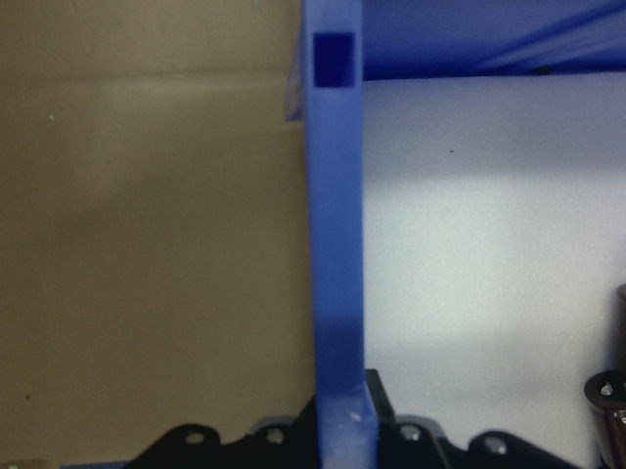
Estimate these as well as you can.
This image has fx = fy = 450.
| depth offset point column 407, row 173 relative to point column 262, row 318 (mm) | -60 |
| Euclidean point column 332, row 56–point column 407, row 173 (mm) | 145 |
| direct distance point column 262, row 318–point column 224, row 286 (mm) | 30 |
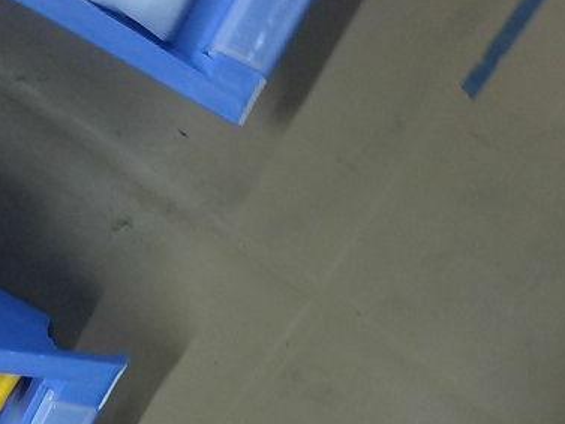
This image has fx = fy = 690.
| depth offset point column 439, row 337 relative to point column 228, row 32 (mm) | 93 |
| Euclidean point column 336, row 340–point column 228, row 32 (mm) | 187 |
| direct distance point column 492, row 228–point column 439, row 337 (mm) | 69 |
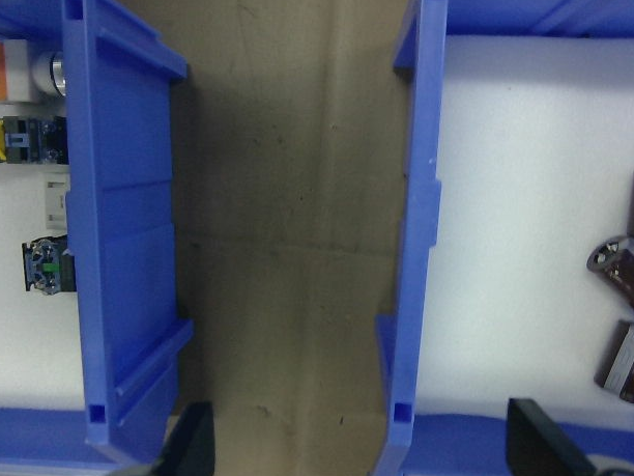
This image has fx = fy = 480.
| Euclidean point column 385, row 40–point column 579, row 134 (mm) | 146 |
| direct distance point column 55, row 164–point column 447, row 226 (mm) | 278 |
